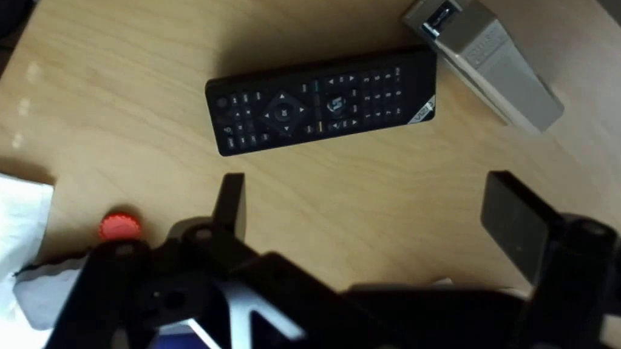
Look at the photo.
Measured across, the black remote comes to 0.052 m.
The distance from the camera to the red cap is 0.356 m.
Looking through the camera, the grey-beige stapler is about 0.280 m away.
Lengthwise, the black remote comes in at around 0.156 m.
